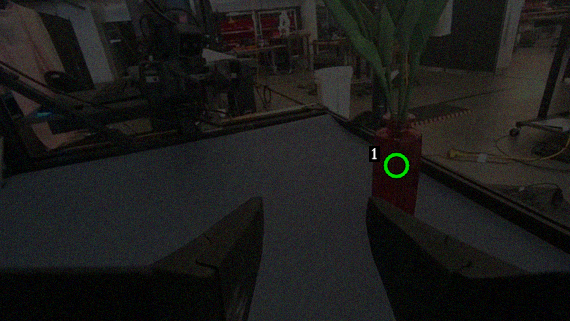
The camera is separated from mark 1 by 31.4 cm.
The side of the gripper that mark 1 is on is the right.
